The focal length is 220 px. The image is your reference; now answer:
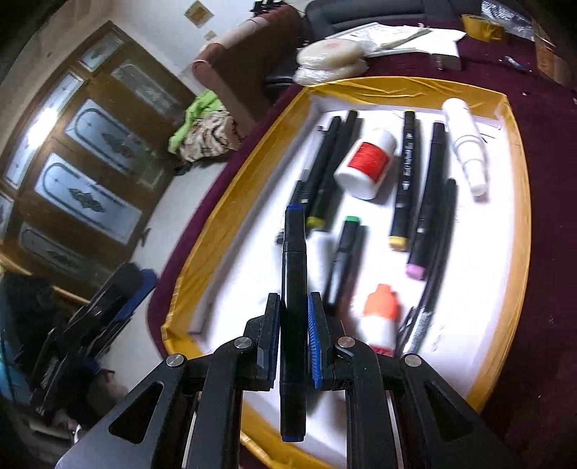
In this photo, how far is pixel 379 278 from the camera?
0.445 feet

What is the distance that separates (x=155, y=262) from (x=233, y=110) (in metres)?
1.532

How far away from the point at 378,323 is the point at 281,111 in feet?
1.005

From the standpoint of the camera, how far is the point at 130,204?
84.67 inches

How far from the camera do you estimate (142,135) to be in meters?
2.013

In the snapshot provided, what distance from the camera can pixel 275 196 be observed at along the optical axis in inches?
8.51

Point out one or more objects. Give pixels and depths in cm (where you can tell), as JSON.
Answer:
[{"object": "gold-rimmed white tray", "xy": [519, 201]}, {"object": "orange-capped glue bottle", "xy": [379, 318], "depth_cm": 10.9}, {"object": "red-labelled white bottle", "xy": [366, 164], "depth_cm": 14.0}, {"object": "blue-capped black marker", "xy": [294, 288], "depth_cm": 11.9}]

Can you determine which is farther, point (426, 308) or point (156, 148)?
point (156, 148)

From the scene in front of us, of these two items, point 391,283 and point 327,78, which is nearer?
point 391,283

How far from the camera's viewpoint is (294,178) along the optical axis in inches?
8.43

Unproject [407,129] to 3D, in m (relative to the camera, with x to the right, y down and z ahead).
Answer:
(0.101, -0.099, 0.154)

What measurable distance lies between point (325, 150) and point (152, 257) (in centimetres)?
226.2

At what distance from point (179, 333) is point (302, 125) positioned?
25.4cm

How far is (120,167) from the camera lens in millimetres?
1934

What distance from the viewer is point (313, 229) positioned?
0.572 feet

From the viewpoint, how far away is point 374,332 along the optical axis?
10.6 cm

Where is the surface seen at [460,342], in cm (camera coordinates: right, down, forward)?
(10.0, 5.8, 9.2)

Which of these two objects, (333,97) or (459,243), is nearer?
(459,243)
